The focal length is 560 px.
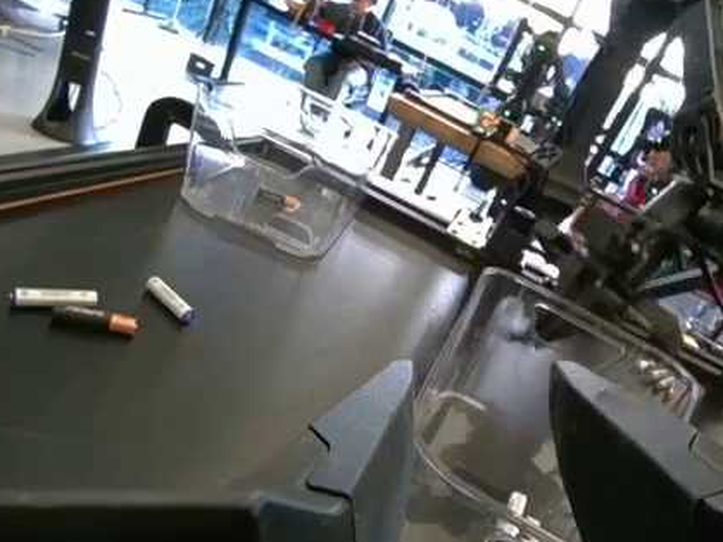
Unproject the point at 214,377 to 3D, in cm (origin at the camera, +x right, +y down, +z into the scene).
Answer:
(-8.5, 6.3, 34.1)

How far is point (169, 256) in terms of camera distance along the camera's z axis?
1.458 feet

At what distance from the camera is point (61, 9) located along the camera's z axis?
126.43 inches

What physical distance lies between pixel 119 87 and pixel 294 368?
265.3 centimetres

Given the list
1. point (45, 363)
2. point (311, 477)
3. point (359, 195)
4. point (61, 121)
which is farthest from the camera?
point (61, 121)

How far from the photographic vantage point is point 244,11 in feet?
11.455

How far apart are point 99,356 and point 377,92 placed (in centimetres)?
319.8

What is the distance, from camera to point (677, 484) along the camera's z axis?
5.6 cm

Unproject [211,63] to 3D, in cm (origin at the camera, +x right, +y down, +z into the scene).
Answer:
(-91.6, -129.1, 364.2)

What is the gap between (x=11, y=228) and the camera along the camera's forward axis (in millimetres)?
405

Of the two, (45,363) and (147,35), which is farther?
(147,35)

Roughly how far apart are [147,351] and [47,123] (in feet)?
7.092

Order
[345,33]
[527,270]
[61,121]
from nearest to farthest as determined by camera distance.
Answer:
[527,270] < [61,121] < [345,33]

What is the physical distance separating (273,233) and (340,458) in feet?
1.631

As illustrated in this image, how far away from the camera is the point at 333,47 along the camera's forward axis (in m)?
3.327

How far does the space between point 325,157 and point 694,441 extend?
513mm

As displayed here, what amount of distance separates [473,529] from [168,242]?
31.5cm

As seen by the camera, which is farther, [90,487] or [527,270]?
[527,270]

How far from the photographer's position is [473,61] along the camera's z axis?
10.759 feet

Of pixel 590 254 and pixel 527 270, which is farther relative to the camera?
pixel 527 270

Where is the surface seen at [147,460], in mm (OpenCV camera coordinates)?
(-100, 90, 275)

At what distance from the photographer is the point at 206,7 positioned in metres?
3.602

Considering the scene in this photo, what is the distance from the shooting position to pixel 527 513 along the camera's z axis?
0.328 metres
